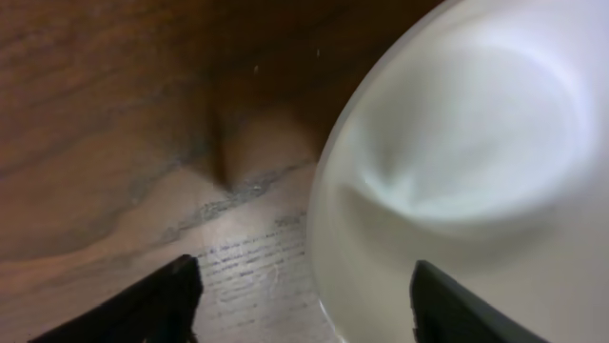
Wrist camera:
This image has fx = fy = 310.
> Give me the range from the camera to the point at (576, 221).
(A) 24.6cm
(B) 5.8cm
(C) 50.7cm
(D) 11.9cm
D
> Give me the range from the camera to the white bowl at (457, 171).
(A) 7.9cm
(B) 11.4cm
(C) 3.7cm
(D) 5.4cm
B
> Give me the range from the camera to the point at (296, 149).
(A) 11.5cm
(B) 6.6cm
A
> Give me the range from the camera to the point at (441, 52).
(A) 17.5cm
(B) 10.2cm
B
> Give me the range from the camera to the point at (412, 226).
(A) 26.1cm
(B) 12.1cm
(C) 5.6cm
B
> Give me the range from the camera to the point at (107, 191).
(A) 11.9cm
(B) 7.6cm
A
